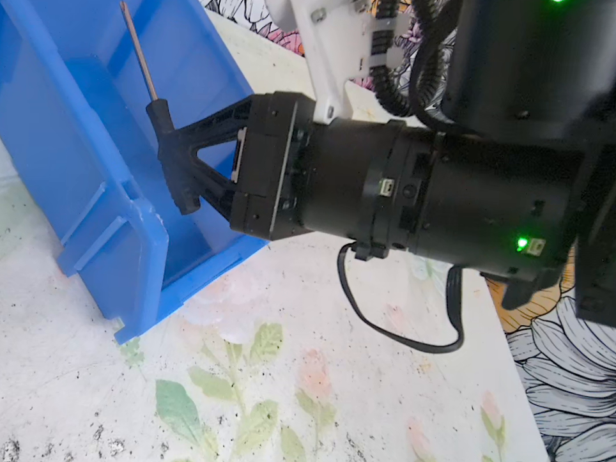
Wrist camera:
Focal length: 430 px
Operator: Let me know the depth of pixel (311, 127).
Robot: 23.2 cm
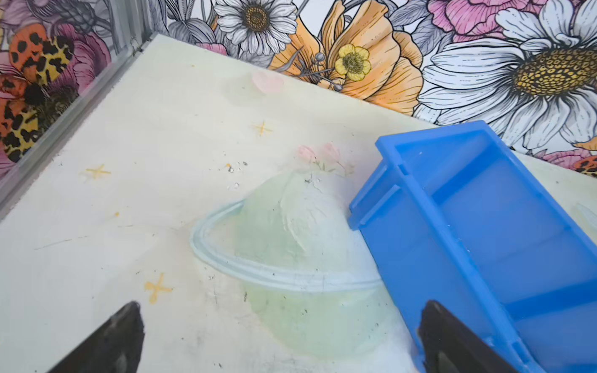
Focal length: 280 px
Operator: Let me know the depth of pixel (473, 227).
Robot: 35.9 cm
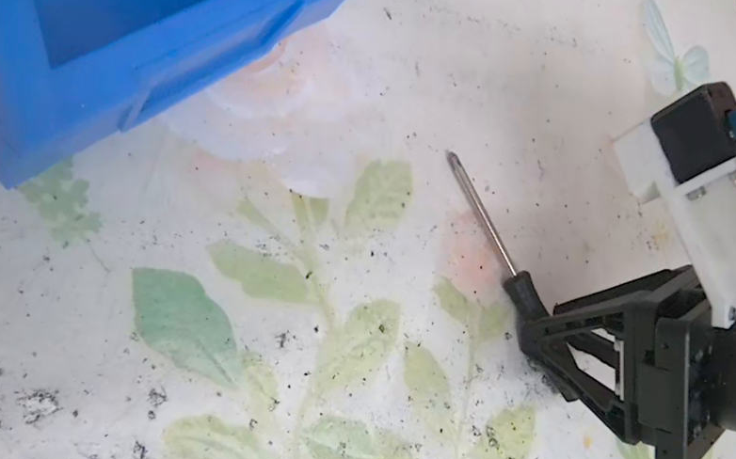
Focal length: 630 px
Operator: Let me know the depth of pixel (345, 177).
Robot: 30.6 cm
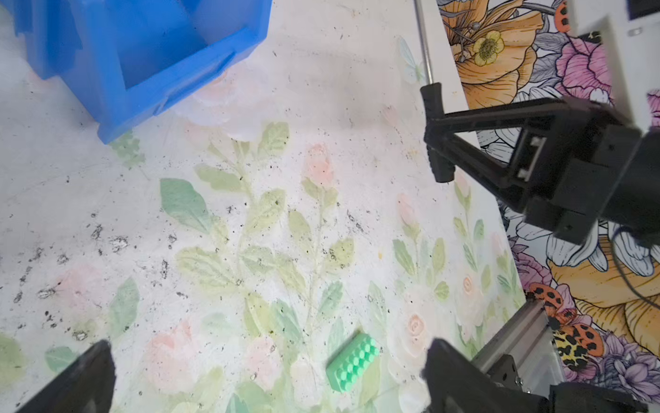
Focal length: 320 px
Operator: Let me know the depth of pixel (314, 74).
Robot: 37.8 cm
